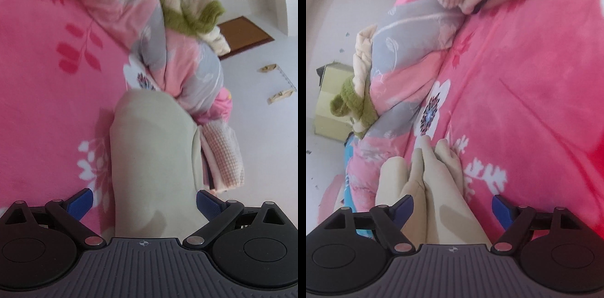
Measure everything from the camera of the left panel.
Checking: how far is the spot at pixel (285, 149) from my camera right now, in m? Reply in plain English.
Relative to the camera, the spot at pixel (285, 149) sits at a depth of 1.235 m.

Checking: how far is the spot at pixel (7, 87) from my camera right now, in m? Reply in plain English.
Relative to the camera, the spot at pixel (7, 87) sits at a depth of 0.104 m.

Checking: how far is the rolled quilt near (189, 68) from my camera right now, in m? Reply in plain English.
Relative to the camera, the rolled quilt near (189, 68) sits at a depth of 0.515 m.

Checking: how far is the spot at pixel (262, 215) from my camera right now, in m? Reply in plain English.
Relative to the camera, the spot at pixel (262, 215) sits at a depth of 0.072 m.

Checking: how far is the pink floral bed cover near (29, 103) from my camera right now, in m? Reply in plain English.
Relative to the camera, the pink floral bed cover near (29, 103) sits at a depth of 0.124 m.

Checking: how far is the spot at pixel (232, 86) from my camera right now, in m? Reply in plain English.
Relative to the camera, the spot at pixel (232, 86) sits at a depth of 1.714 m.

